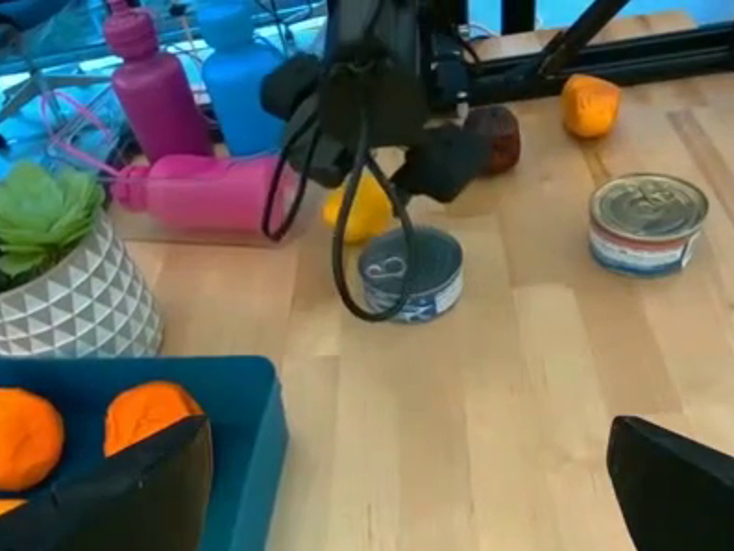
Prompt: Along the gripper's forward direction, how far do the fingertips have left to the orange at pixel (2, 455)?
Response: 261 mm

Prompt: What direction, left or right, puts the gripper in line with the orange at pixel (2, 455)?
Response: Left

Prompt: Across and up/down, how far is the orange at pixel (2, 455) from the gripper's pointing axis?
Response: 249 mm left, 162 mm down

